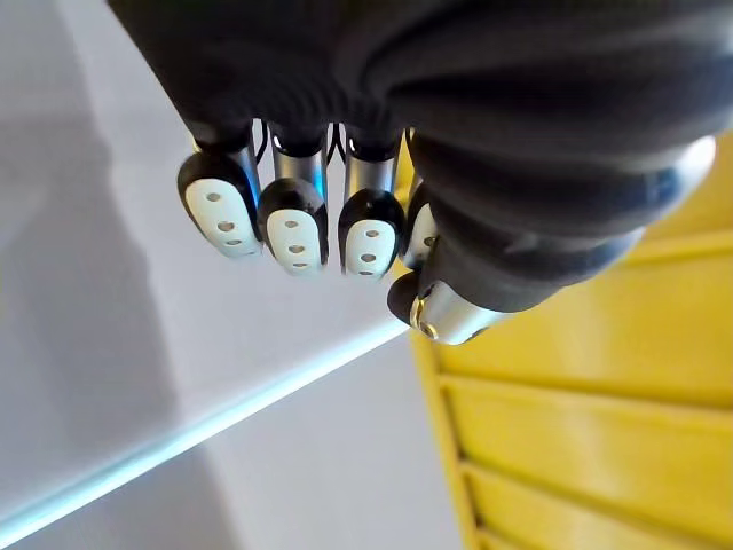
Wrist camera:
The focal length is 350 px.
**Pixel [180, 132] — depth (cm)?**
61.9

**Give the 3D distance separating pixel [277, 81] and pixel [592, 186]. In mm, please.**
61

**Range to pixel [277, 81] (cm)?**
7.0

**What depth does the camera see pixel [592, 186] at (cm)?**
5.2

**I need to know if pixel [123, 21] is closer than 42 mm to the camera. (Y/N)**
N

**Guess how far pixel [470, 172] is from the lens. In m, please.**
0.060

